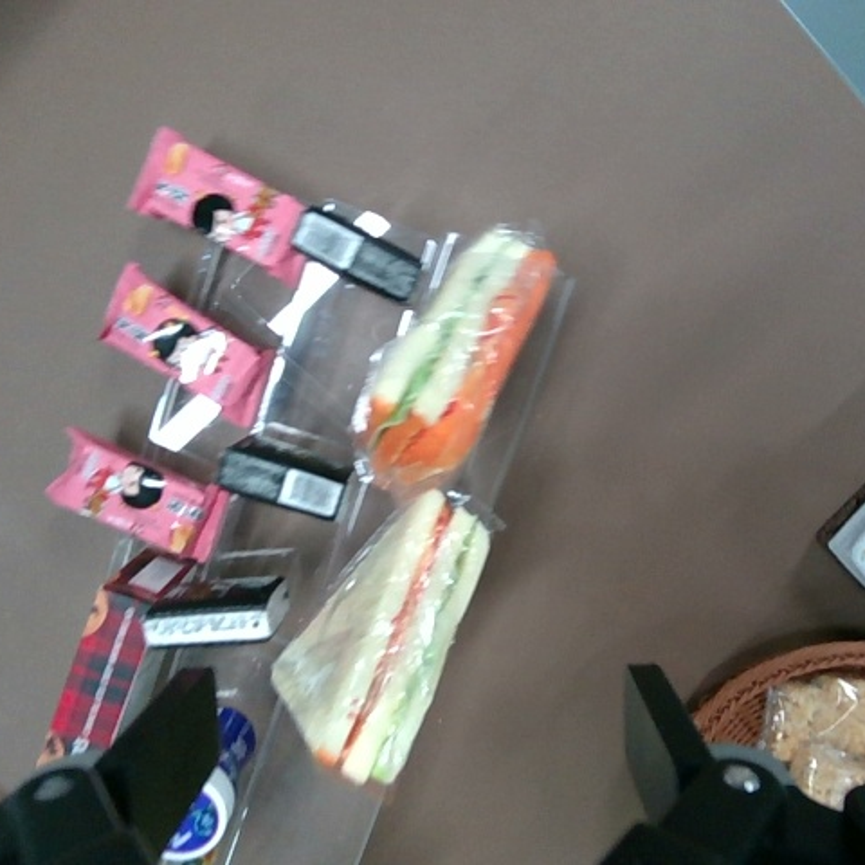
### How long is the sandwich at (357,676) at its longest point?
Approx. 0.147 metres.

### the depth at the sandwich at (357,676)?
Approx. 0.319 metres.

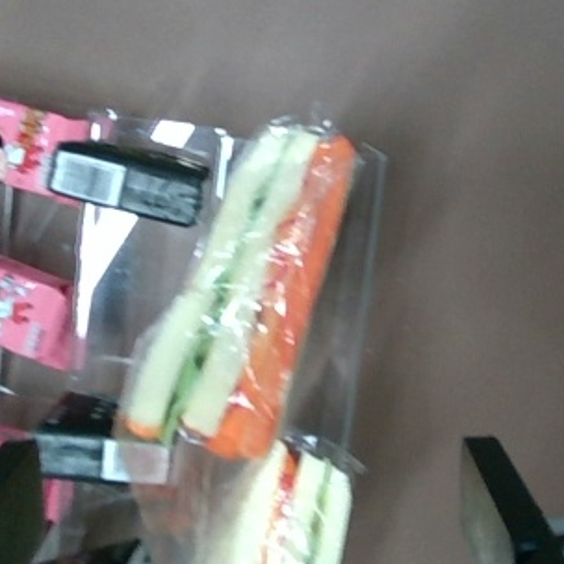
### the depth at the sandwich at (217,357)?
Approx. 0.244 metres.

